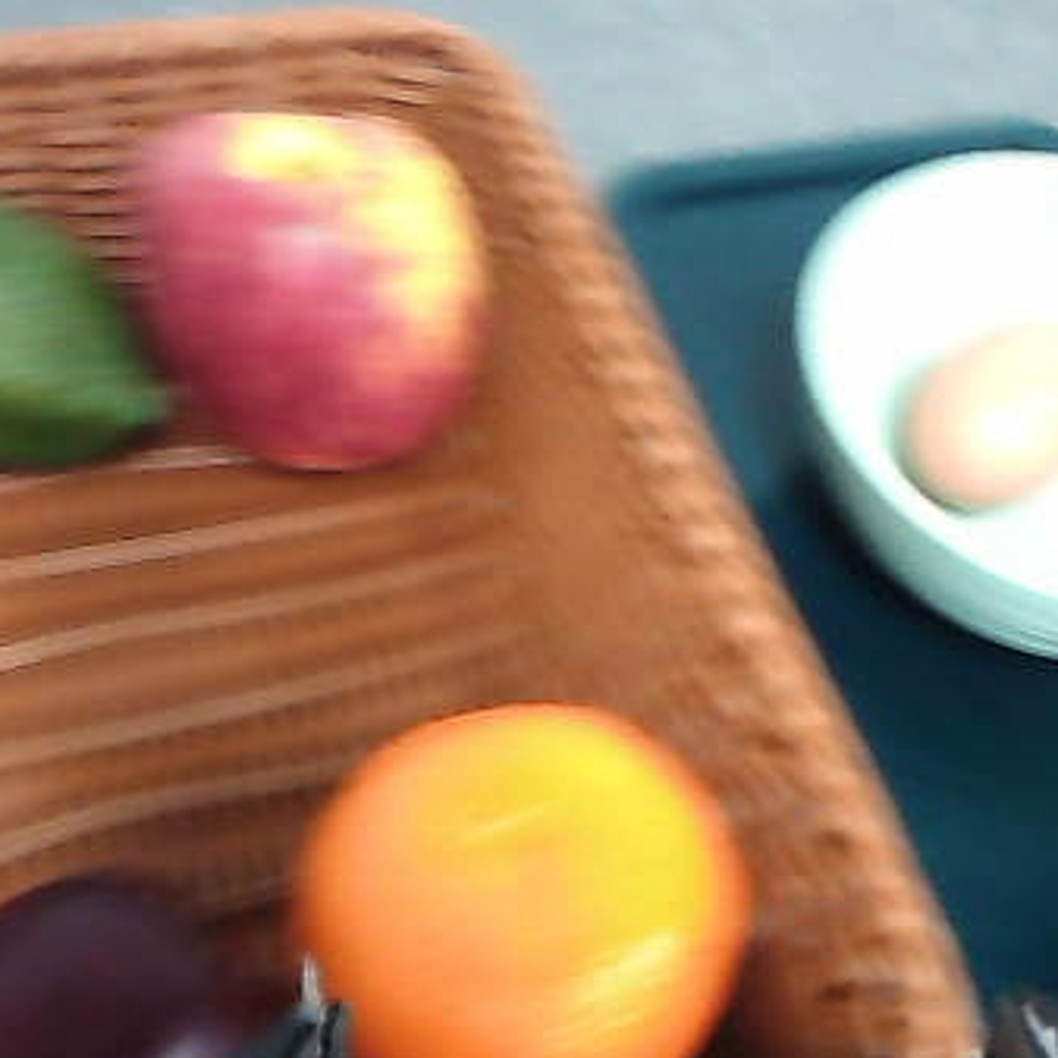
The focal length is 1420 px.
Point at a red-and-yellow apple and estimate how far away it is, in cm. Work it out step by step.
Position in the image: (312, 243)
Edge pixels: (312, 117), (312, 466)
Span in pixels = 466 − 117 = 349 px
True span ≈ 7.4 cm
Depth = focal length × true span / span in pixels = 1420 × 7.4 / 349 = 30.1 cm
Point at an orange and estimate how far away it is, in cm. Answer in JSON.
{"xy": [522, 905], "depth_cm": 23.1}
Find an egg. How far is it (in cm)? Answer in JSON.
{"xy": [1003, 409], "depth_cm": 35.6}
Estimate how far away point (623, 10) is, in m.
0.468
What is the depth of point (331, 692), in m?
0.315
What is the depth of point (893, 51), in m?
0.479
